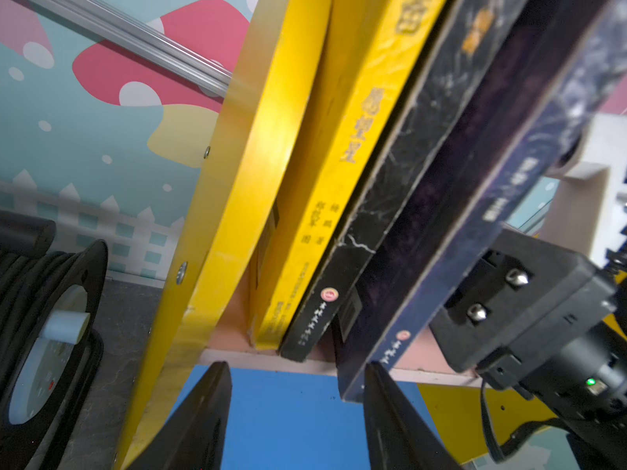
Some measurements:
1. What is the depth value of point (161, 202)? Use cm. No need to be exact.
About 47cm.
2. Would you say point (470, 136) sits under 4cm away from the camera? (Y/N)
N.
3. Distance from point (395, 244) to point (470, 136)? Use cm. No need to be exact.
About 4cm.
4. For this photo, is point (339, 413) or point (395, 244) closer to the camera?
Point (395, 244).
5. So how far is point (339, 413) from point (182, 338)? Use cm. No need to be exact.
About 40cm.
